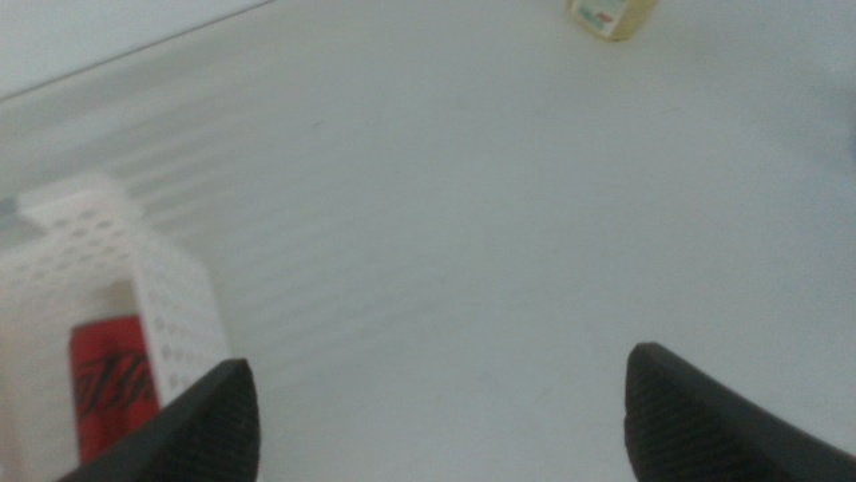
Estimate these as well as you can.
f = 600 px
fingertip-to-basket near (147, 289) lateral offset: left: 149 millimeters
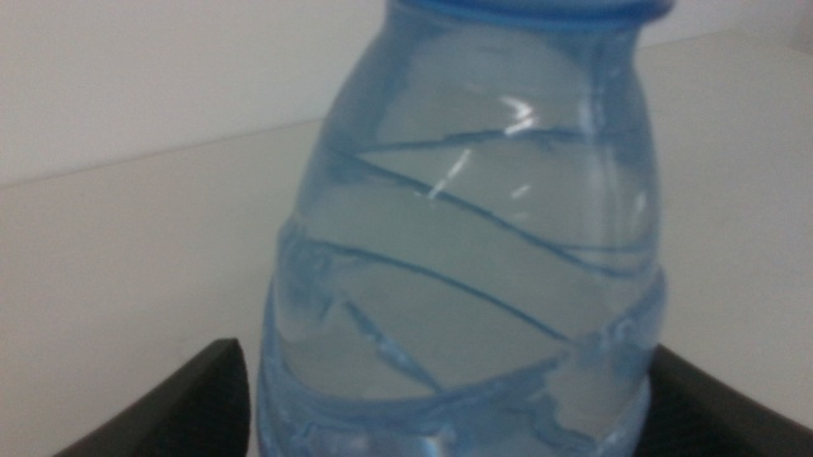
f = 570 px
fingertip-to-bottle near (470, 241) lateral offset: right: 27 millimeters
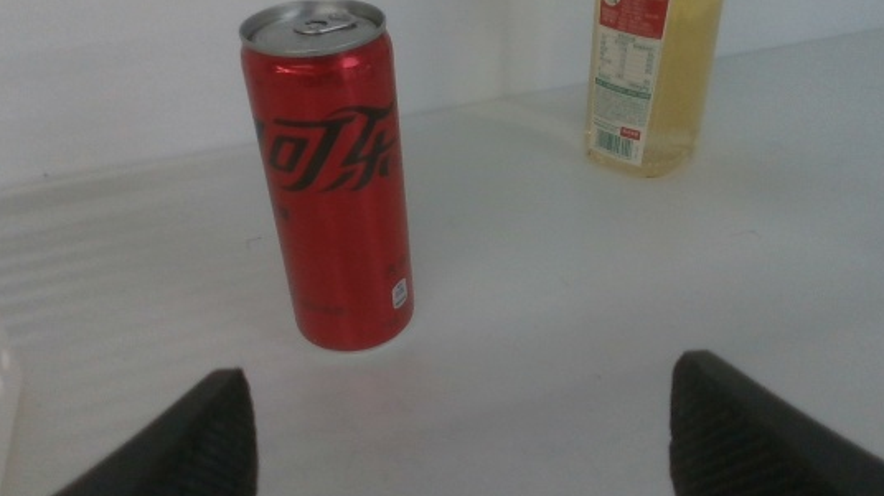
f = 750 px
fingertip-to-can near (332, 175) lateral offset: left: 44 millimeters
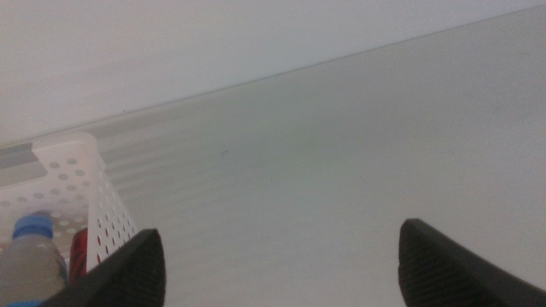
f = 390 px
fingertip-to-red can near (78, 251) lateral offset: left: 180 millimeters
